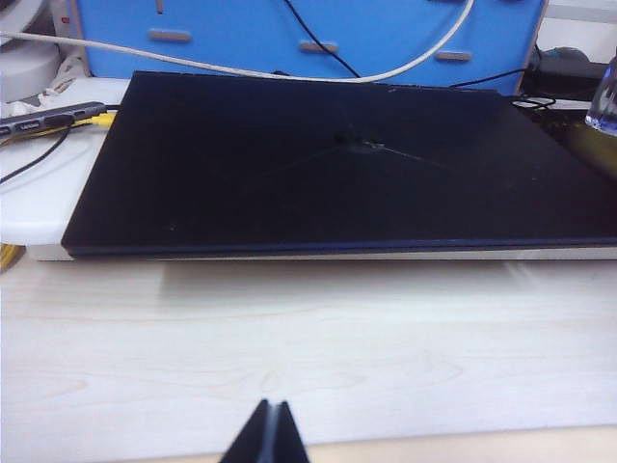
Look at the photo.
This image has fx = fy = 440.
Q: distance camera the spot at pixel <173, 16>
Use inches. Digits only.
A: 17.1
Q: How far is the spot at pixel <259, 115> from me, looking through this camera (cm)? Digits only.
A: 35.6
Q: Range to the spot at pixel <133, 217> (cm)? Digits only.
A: 23.5
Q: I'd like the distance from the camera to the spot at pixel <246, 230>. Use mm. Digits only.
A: 234
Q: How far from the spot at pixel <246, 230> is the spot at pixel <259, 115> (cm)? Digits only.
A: 15.4
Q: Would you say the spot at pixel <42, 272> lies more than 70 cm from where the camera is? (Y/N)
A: N
